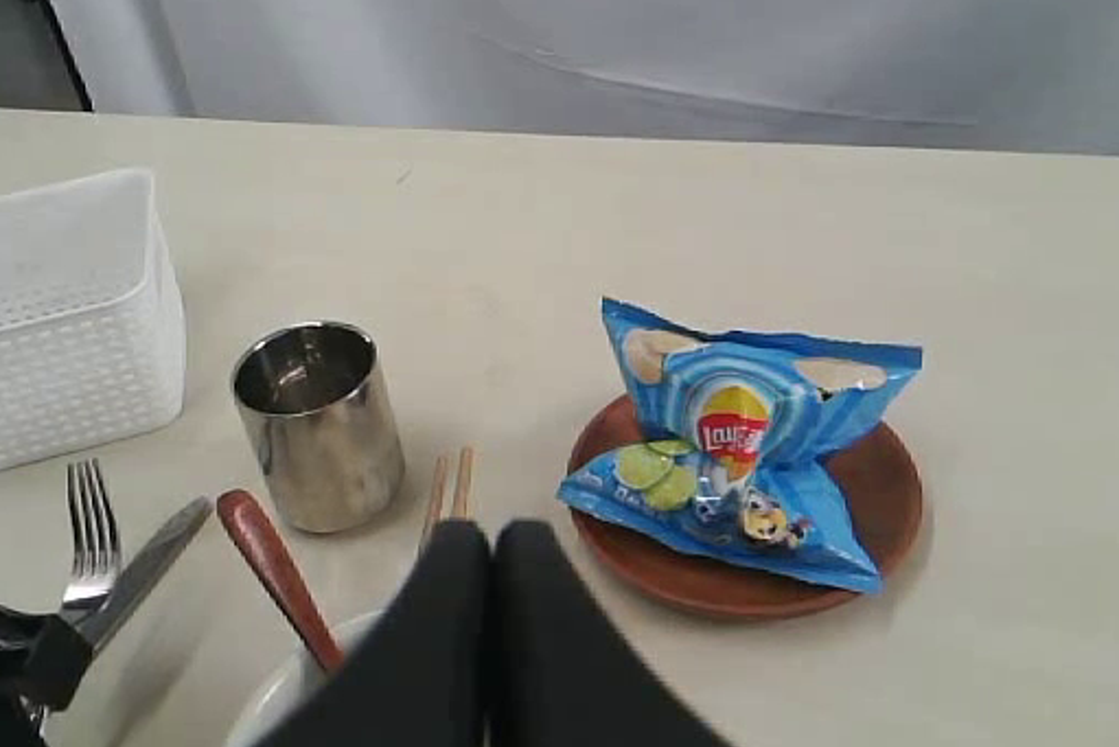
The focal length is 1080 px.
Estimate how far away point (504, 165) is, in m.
0.760
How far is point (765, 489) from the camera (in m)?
0.424
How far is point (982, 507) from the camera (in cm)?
46.0
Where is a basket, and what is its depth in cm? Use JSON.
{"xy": [1, 331], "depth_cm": 53.3}
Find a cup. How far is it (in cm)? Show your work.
Location: (307, 386)
Edge pixels: (292, 328), (345, 527)
Size in pixels = √((345 - 292)² + (527 - 328)²) = 206 px
Real size ≈ 9.7 cm
Depth = focal length · real size / size in pixels = 1080 · 9.7 / 206 = 50.9 cm
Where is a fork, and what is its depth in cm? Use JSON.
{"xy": [79, 594], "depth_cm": 49.1}
